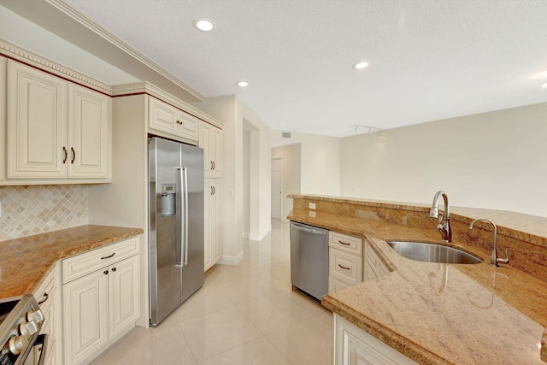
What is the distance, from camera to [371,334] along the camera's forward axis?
2.45 feet

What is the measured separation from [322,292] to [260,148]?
129 inches

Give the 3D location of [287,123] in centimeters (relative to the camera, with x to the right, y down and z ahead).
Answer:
(34, -144, 543)

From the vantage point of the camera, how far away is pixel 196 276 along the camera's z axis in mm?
2617

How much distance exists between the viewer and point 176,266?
226 cm

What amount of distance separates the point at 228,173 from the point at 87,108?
6.44 ft

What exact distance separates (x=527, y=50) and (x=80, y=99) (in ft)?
14.0

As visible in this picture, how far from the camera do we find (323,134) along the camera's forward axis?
687 cm

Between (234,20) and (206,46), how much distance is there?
0.49 meters

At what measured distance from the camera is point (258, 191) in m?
4.93

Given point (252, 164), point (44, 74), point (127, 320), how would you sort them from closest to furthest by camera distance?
point (44, 74), point (127, 320), point (252, 164)

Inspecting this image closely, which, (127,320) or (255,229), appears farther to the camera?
(255,229)

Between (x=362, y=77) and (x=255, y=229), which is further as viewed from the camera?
(x=255, y=229)

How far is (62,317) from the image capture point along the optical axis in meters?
1.41

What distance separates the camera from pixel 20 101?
56.1 inches

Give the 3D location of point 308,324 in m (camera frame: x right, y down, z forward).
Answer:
(0.34, 1.35, 2.12)

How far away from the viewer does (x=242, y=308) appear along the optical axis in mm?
2385

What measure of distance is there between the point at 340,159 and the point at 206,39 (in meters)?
6.06

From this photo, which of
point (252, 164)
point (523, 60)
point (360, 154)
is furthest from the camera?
point (360, 154)

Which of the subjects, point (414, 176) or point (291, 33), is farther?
point (414, 176)

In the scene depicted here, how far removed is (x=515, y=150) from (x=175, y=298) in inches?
243

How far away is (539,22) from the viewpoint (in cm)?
190

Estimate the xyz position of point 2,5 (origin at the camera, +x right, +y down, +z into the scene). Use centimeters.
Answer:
(-198, -129, 163)
